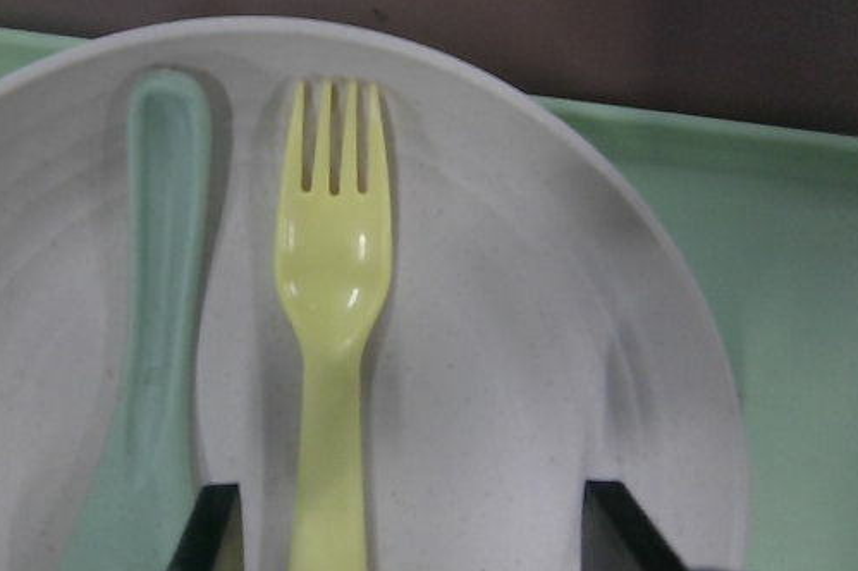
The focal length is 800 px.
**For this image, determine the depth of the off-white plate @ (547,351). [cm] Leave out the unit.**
18.1

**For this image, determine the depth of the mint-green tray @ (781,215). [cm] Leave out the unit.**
18.9

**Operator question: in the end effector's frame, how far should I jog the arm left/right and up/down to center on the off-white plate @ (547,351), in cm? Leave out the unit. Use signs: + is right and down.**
[3.2, -2.9]

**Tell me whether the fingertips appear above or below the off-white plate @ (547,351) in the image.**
below

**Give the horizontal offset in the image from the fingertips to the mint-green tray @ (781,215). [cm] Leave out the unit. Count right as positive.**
9.0

